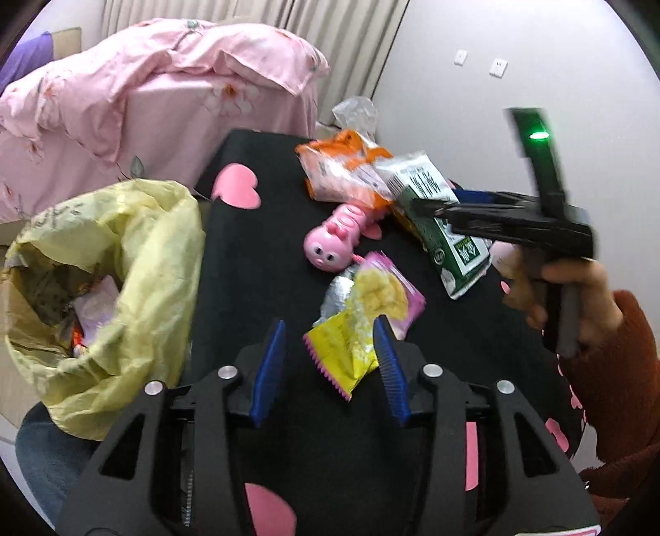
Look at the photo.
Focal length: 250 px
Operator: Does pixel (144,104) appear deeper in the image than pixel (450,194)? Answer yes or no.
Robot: Yes
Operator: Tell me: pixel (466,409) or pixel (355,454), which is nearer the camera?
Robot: pixel (466,409)
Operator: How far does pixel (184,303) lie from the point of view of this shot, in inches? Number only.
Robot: 6.4
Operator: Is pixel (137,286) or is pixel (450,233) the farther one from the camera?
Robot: pixel (450,233)
